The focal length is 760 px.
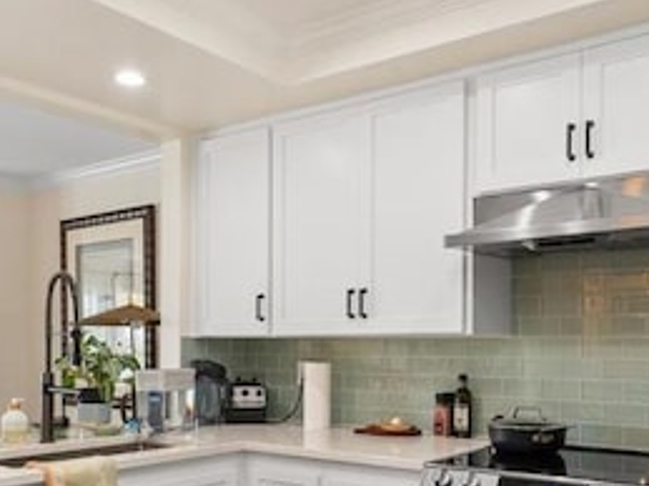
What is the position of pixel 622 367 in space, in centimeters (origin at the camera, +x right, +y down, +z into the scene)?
(108, 45, 265)

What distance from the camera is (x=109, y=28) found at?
259cm

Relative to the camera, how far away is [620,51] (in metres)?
2.48

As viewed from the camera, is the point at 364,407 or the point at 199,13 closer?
the point at 199,13

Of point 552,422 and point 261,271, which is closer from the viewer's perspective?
point 552,422

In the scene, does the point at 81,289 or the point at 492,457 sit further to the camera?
the point at 81,289

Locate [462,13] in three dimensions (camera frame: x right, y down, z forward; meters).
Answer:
(0.47, -0.75, 2.64)

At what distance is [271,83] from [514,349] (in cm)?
139

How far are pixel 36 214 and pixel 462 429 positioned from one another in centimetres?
437

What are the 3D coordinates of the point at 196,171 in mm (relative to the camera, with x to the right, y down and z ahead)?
(-587, -314, 3720)

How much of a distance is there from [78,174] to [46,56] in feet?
10.1

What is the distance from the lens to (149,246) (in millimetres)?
5047

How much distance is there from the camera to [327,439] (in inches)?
116

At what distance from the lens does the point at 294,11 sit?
2.84 meters

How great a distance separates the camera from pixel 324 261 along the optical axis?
3.17 metres

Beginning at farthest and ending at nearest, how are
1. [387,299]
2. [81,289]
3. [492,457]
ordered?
[81,289]
[387,299]
[492,457]

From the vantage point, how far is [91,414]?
3.17 meters

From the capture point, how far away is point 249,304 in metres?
3.40

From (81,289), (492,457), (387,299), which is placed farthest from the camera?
(81,289)

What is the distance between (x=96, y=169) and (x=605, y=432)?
4.16m

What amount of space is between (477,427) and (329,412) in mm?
718

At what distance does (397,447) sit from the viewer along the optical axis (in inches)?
105

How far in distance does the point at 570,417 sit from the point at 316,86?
159cm
